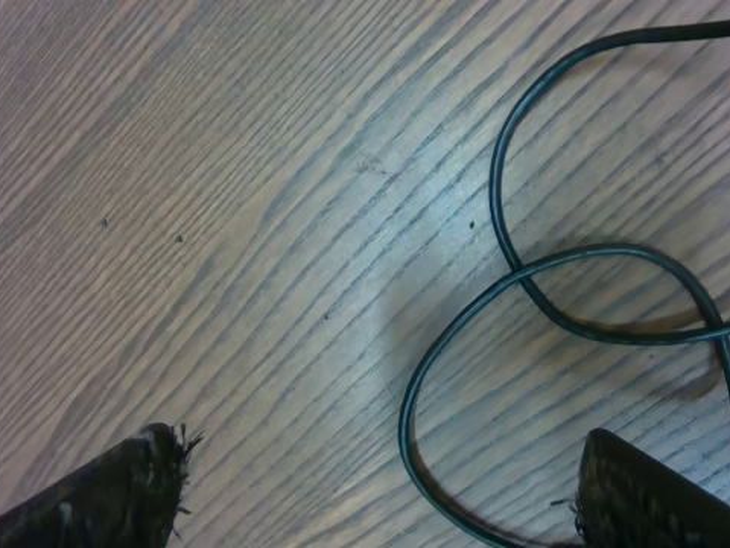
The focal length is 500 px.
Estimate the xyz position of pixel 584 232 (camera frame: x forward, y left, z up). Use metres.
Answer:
(0.184, -0.084, 0.016)

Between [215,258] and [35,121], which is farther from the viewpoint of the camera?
[35,121]

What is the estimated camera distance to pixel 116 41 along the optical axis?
0.24 m

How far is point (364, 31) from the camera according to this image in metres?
0.20

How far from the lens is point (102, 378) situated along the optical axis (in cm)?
25.4

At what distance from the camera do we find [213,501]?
0.791 ft

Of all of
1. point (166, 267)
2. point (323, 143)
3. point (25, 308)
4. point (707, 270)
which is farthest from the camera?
point (25, 308)

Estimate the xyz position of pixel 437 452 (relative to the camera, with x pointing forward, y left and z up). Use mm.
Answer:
(208, -31, -76)

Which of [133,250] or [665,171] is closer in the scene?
[665,171]

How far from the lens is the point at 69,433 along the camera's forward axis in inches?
10.35

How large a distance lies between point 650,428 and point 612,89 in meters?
0.13

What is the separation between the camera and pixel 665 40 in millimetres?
171

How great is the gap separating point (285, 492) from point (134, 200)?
0.15 metres

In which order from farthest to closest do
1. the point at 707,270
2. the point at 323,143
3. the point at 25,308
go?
the point at 25,308
the point at 323,143
the point at 707,270

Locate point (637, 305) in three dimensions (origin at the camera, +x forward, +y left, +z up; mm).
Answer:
(181, -103, -12)

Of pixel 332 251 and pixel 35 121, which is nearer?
pixel 332 251

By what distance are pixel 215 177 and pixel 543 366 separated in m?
0.16

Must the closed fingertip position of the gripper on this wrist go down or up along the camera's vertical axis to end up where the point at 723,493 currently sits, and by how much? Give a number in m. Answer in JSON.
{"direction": "down", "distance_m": 0.048}

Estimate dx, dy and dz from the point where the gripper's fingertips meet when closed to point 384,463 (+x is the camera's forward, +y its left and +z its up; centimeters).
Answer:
(12.0, -0.4, -4.8)

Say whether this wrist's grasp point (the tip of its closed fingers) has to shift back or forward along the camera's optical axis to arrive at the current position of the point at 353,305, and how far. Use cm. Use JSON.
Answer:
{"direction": "forward", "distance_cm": 11.8}

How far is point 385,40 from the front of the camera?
0.20 meters

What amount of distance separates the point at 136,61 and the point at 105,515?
0.729ft

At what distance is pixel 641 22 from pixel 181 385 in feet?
0.81

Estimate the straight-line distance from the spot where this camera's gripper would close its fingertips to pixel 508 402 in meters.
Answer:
0.12

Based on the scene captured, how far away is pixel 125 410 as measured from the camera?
9.90 inches

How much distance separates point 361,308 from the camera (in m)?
0.21
